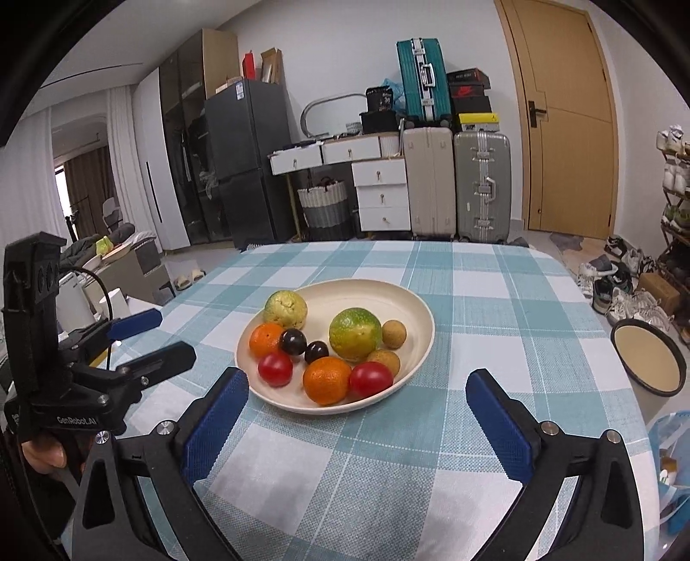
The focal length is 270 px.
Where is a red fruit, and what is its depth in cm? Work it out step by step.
Location: (370, 378)
Opposite edges: (350, 388), (388, 368)
Apparent size = √((388 - 350)² + (388 - 368)²) = 43 px
Real size ≈ 3.4 cm
Depth = focal length × real size / apparent size = 270 × 3.4 / 43 = 21.3 cm
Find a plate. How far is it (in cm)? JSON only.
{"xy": [327, 298], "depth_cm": 35.1}
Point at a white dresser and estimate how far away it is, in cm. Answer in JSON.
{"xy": [379, 180], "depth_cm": 169.3}
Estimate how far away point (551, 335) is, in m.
0.240
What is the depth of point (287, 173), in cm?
202.9
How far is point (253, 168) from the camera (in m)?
1.985
